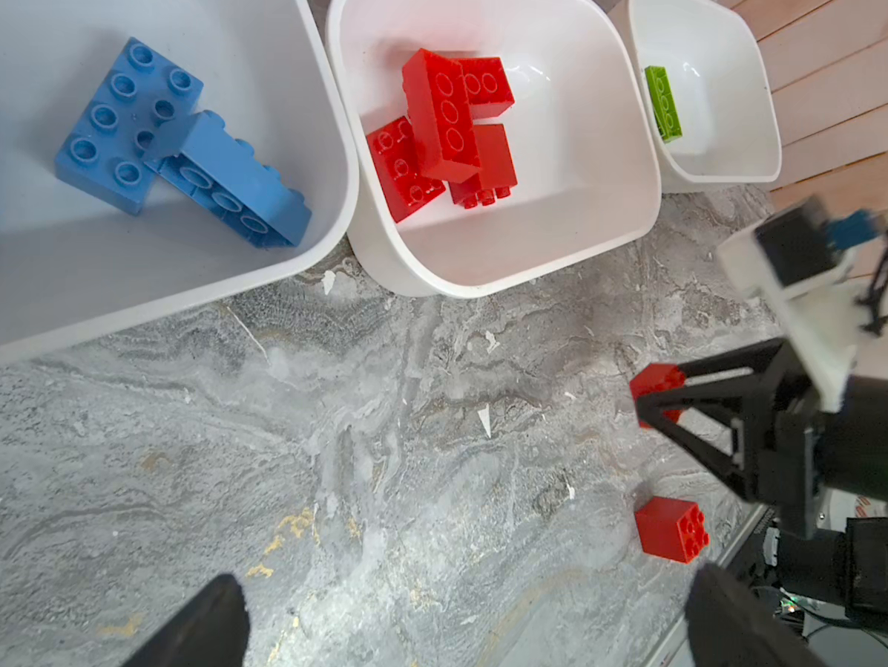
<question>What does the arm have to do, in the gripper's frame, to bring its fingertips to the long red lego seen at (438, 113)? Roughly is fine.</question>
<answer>Approximately 2cm left, 5cm up and 23cm forward.</answer>
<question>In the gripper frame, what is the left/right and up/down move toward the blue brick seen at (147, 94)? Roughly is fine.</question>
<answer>The sideways and vertical offset from the gripper's axis to the blue brick seen at (147, 94) is 14cm left and 7cm up.</answer>
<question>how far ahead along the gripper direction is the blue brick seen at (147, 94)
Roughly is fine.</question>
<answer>Something like 17cm.</answer>
